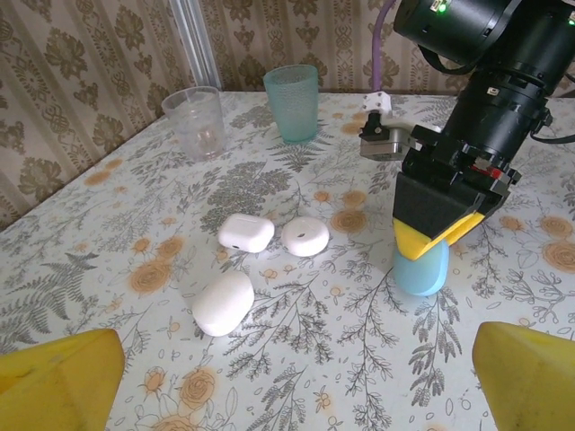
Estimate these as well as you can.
depth check: the spot at (x=434, y=374) beyond the spot at (x=211, y=302)? (yes/no)

No.

The spot at (x=298, y=371) is how far from the light-blue capsule near (x=420, y=269) (cm)? Round it.

13

Distance of the spot at (x=562, y=112) from the lens (cm)? Round it.

49

what depth is the light-blue capsule near (x=420, y=269) at
Use cm. Round it.

29

At what distance from the camera does the spot at (x=412, y=319) appear (cm)? Round it.

29

Let me know the depth of the spot at (x=38, y=204). Use cm. Round it.

53

What's the camera's distance to the spot at (x=375, y=378) (cm)? Round it.

26

For this image, is the spot at (x=298, y=371) less than 10 cm away from the camera? (yes/no)

No.

